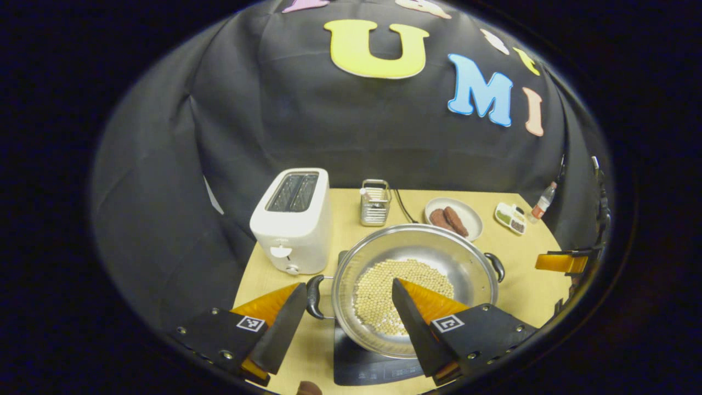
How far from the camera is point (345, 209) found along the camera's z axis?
0.503 metres

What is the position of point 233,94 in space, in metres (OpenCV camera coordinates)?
(-0.378, -0.392, 0.365)

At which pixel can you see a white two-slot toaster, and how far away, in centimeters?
[293, 220], 21.8 centimeters

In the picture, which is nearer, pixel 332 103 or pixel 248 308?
pixel 248 308

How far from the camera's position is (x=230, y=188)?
578 millimetres

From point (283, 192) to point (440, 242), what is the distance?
11.46 inches

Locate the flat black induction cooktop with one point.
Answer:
[356, 367]

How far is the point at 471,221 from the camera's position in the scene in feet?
1.418

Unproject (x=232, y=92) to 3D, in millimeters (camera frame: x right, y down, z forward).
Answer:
(-383, -398, 359)

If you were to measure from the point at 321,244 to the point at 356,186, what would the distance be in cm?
40.2

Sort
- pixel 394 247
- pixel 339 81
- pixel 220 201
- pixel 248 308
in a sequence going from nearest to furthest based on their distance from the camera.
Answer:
pixel 248 308 → pixel 394 247 → pixel 339 81 → pixel 220 201

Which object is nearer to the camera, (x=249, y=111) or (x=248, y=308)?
(x=248, y=308)

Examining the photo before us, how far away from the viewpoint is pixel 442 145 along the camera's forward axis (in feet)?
1.718

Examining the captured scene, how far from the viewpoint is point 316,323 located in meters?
0.237

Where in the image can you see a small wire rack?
(375, 203)

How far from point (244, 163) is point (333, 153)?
0.319m

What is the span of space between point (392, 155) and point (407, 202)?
0.183m

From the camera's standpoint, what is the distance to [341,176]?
605mm

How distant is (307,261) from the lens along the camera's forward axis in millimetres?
261

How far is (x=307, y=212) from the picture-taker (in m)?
0.230
